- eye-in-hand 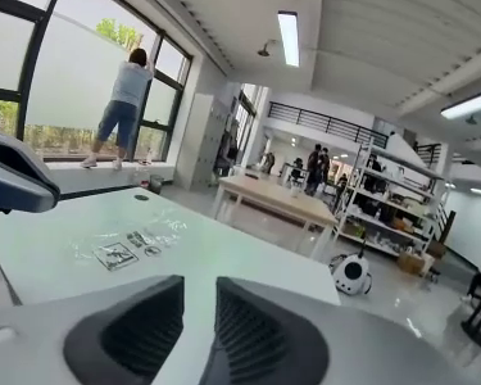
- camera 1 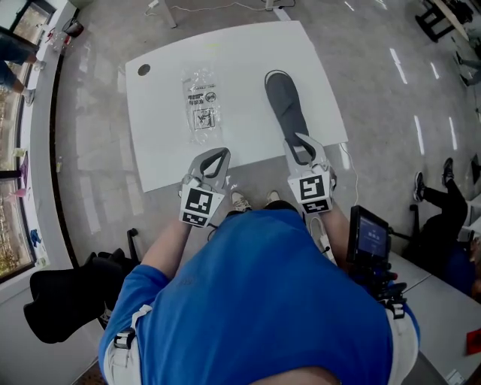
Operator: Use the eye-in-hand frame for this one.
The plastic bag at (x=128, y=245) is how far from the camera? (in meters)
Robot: 0.39
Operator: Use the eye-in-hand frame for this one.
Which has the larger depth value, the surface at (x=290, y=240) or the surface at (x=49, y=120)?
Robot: surface at (x=290, y=240)
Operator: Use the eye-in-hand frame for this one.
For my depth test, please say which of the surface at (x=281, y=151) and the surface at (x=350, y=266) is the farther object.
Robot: surface at (x=281, y=151)
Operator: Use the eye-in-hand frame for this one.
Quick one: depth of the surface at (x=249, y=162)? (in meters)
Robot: 4.96
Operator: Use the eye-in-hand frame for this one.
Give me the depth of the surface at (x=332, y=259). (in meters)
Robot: 2.14
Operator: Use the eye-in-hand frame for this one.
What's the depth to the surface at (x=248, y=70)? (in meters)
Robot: 3.83
